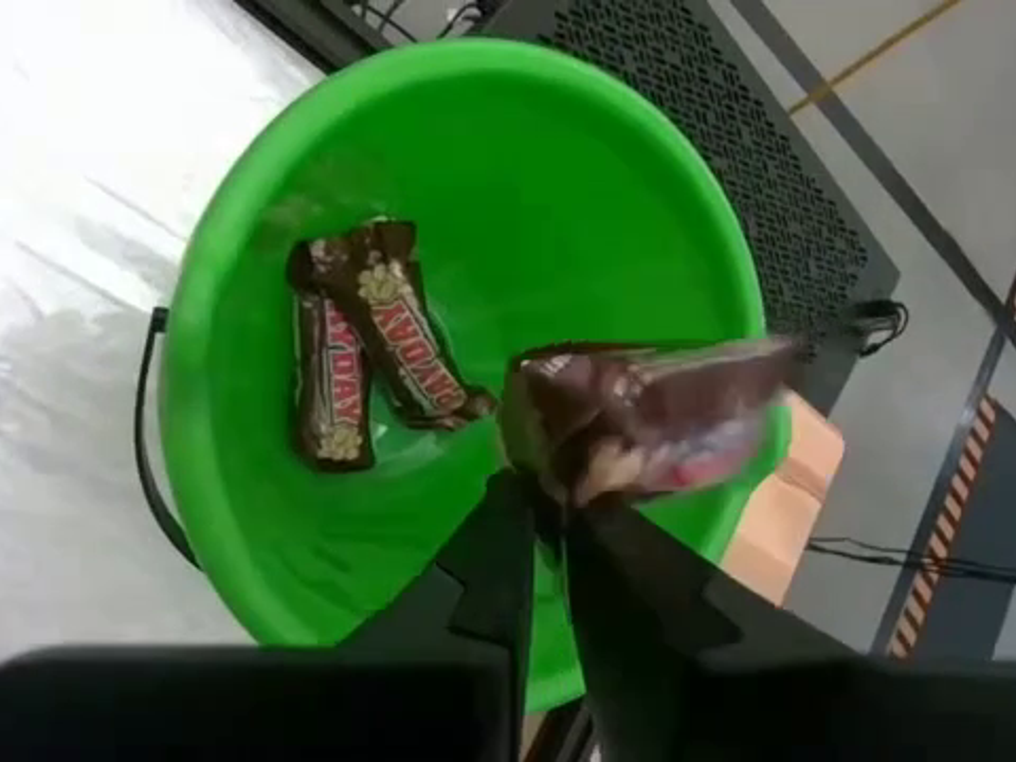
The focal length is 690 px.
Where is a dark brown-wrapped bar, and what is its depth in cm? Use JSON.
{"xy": [629, 420], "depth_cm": 9.8}
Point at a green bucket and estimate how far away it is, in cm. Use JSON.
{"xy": [479, 138], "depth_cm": 19.5}
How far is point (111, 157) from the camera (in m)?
0.244
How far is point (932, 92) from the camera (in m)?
1.778
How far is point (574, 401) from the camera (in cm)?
9.6
